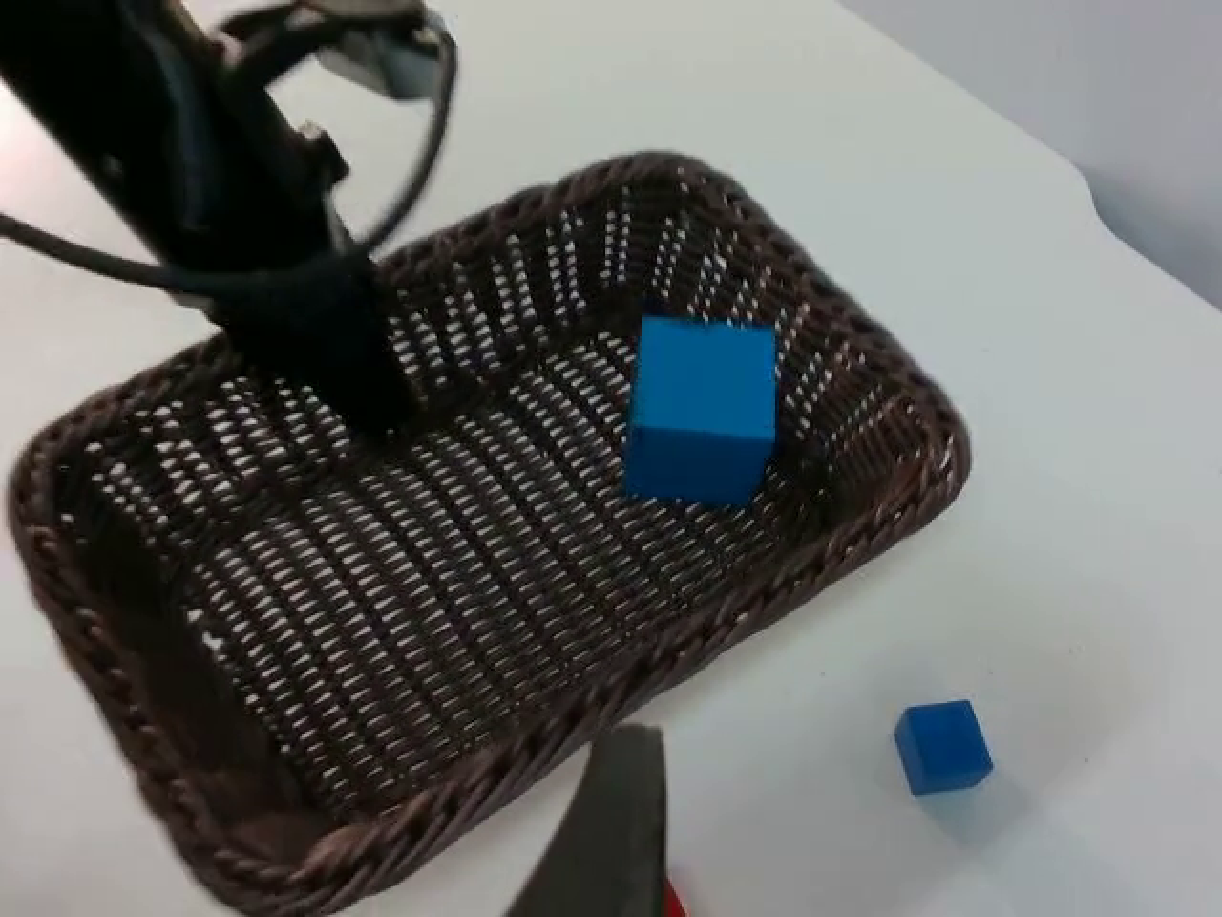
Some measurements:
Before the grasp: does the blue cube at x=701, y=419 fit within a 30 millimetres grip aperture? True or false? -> False
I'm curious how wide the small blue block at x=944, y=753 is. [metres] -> I'd say 0.033 metres.
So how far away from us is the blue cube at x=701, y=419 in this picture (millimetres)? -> Somewhere near 469 millimetres.
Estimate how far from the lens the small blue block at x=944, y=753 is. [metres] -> Estimated at 0.477 metres.
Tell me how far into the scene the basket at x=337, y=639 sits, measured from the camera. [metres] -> Looks like 0.509 metres.
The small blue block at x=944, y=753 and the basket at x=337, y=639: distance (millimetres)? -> That's roughly 261 millimetres.
